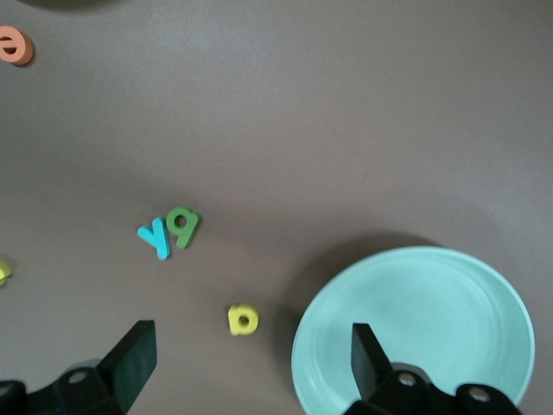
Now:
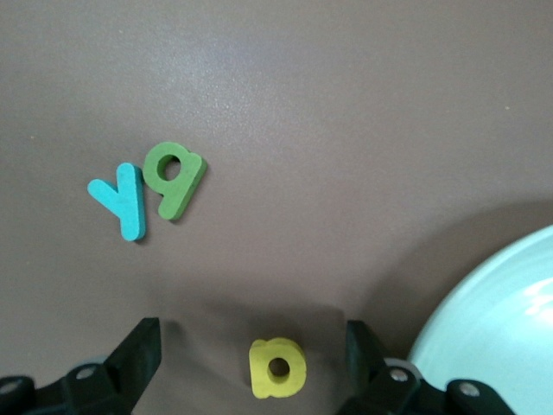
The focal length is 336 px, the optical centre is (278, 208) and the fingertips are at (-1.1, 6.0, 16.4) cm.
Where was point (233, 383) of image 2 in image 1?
[221, 328]
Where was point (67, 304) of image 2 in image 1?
[132, 291]
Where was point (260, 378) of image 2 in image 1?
[234, 325]
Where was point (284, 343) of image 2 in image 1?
[246, 307]
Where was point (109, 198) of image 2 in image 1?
[149, 237]
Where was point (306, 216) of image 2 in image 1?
[258, 241]
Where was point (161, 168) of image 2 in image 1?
[176, 221]
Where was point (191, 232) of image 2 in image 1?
[194, 252]
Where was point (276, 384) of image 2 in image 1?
[242, 328]
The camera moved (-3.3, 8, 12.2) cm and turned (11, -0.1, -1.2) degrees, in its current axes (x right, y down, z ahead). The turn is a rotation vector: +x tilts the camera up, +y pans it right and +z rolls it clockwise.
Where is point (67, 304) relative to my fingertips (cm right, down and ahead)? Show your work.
In image 1: (132, 291)
Lens distortion: small
With the camera's turn undone = (132, 291) rotated by (-11, 0.1, 1.2) degrees = (120, 360)
Disparity in y = 360 - 304 = 56 px
Pixels from centre = 360 - 208 = 152 px
Depth = (focal length * move down - pixels from centre * move ahead) / disparity = (336 * 8 - 152 * 12.2) / 56 = (2688 - 1854.4) / 56 = 833.6 / 56 = 14.9 cm
Right of the camera = (x - centre x) * depth / focal length = (67 - 278) * 14.9 / 336 = -9.4 cm
Down from the camera = (y - centre y) * depth / focal length = (304 - 208) * 14.9 / 336 = 4.3 cm
Offset = (right, down, depth) - fingertips = (-9.4, 4.3, 14.9) - (-1.1, 6.0, 16.4) = (-8.3, -1.7, -1.5) cm
Is that point where the fingertips would close? no
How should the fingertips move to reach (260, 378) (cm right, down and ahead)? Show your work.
In image 1: (234, 325)
Lens distortion: small
With the camera's turn undone = (234, 325) rotated by (-11, 0.1, 1.2) degrees = (227, 402)
Disparity in x = 227 - 260 = -33 px
Pixels from centre = 227 - 278 = -51 px
Depth = (focal length * move right - pixels from centre * move ahead) / disparity = (336 * (-3.3) - (-51) * 12.2) / (-33) = (-1108.8 - (-622.2)) / (-33) = -486.6 / (-33) = 14.7 cm
Right of the camera = (x - centre x) * depth / focal length = (260 - 278) * 14.7 / 336 = -0.8 cm
Down from the camera = (y - centre y) * depth / focal length = (378 - 208) * 14.7 / 336 = 7.4 cm
Offset = (right, down, depth) - fingertips = (-0.8, 7.4, 14.7) - (-1.1, 6.0, 16.4) = (0.3, 1.4, -1.7) cm
Is that point where the fingertips would close? maybe
